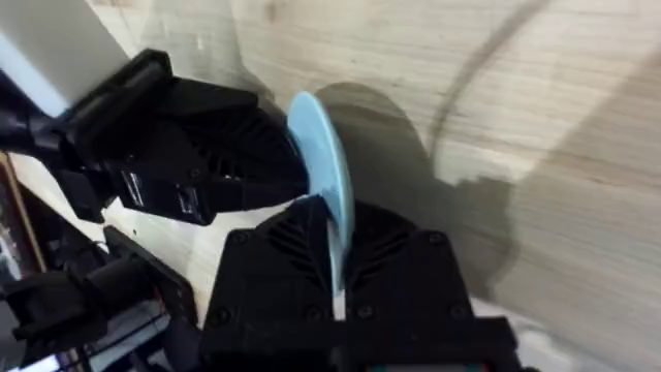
Tell me how far into the scene the point at (8,83) sits, measured from the camera.
A. 118 mm
B. 196 mm
B. 196 mm
Identify the one closer to the camera: the point at (247,258) or the point at (44,190).
A. the point at (247,258)
B. the point at (44,190)
A. the point at (247,258)
depth of the point at (608,168)
A. 497 mm
B. 152 mm
C. 900 mm
D. 275 mm
B. 152 mm
depth of the point at (146,150)
A. 44 mm
B. 93 mm
C. 197 mm
C. 197 mm
Estimate the camera's range to the point at (3,92).
A. 202 mm
B. 418 mm
A. 202 mm
Tell me how far into the scene the point at (620,286) sits, measured from the camera.
A. 164 mm
B. 98 mm
A. 164 mm
How far apart, point to point, are the point at (620,286) and the point at (146,150)?
A. 349 mm
B. 155 mm
C. 233 mm
D. 104 mm
C. 233 mm
